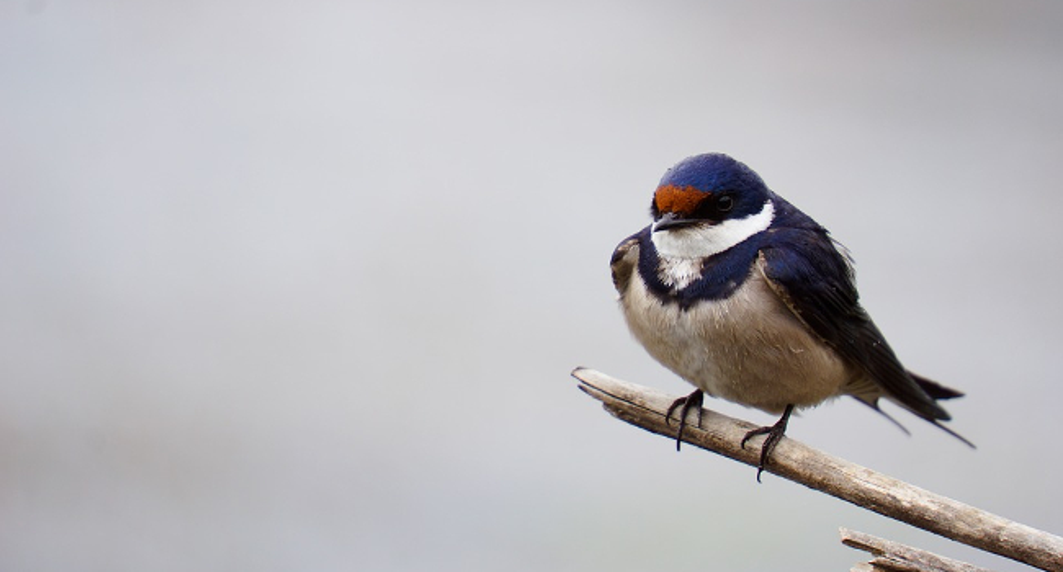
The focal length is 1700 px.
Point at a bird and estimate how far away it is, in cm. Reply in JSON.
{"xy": [754, 303], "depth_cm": 43.9}
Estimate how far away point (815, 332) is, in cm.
45.0
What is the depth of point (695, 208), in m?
0.429
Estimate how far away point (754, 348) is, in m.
0.439
